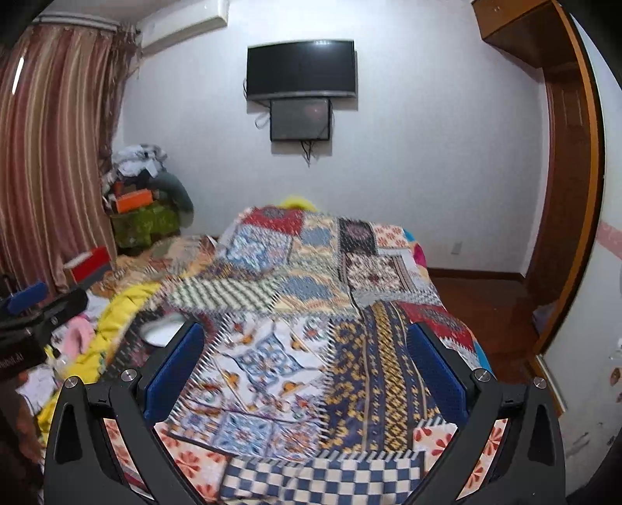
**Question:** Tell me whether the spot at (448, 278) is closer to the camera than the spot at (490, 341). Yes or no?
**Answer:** No.

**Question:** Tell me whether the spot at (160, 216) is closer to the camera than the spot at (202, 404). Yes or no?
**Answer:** No.

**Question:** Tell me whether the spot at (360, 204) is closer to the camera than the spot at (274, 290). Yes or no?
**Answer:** No.

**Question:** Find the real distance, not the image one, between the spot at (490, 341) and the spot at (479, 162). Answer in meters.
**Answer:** 1.24 m.

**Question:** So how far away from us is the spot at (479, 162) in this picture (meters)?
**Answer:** 1.31 m.

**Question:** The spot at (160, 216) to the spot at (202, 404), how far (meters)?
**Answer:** 1.68 m.

